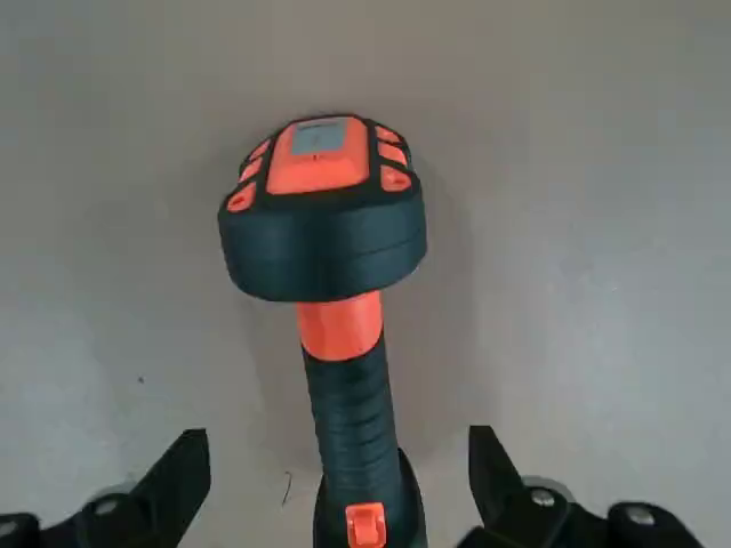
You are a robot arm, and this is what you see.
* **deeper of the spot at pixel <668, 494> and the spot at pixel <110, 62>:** the spot at pixel <668, 494>
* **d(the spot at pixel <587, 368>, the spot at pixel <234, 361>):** 18.1 centimetres
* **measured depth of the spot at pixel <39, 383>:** 22.8 centimetres
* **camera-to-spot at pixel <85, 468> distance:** 23.7 centimetres
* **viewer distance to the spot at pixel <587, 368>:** 22.7 centimetres
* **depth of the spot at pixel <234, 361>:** 22.6 centimetres
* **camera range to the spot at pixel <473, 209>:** 21.1 centimetres
